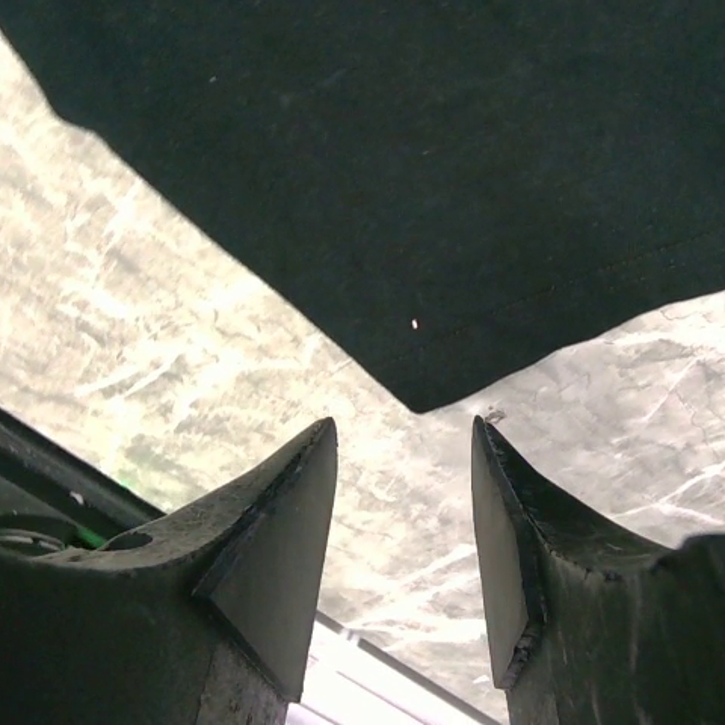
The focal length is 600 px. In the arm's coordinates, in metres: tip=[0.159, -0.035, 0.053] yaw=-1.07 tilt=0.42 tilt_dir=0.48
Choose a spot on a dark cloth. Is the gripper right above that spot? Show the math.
Dark cloth: pixel (520, 174)
Spot straight below the gripper: (406, 356)
Error right in the picture ≈ 0.033 m
Error up in the picture ≈ 0.056 m
Picture right, in the arm's axes = (cos(yaw), sin(yaw)) = (cos(-1.07), sin(-1.07)) = (0.480, -0.877)
Picture up, in the arm's axes = (-sin(yaw), cos(yaw)) = (0.877, 0.480)
Move = error right × picture right + error up × picture up = 0.033 × (0.480, -0.877) + 0.056 × (0.877, 0.480) = (0.065, -0.002) m
Goal = tip + move = (0.159, -0.035) + (0.065, -0.002) = (0.224, -0.037) m
Distance to move = √(0.065² + (-0.002)²) = 0.065 m
Lined up (within 0.02 m)? 0.065 ≥ 0.02, so no
